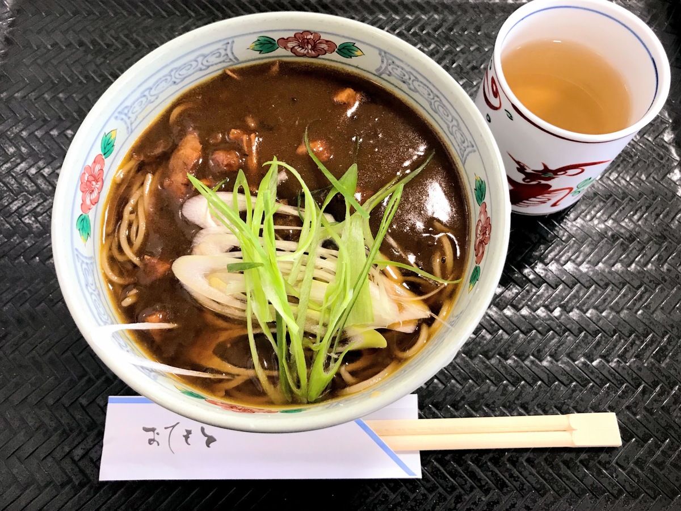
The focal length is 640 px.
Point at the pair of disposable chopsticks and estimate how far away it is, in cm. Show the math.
Position in the image: (500, 431)
Edges: (367, 425), (618, 429)
Size in pixels = √((618 - 367)² + (429 - 425)²) = 251 px
Real size ≈ 11.0 cm
Depth = focal length × real size / size in pixels = 640 × 11.0 / 251 = 28.0 cm
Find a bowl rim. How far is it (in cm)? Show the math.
Position in the image: (340, 410)
Edges: (68, 304), (504, 171)
Size in pixels = √((504 - 68)² + (304 - 171)²) = 456 px
Real size ≈ 16.3 cm
Depth = focal length × real size / size in pixels = 640 × 16.3 / 456 = 22.9 cm
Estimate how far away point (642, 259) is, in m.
0.310
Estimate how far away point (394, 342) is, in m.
0.252
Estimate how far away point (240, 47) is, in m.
0.273
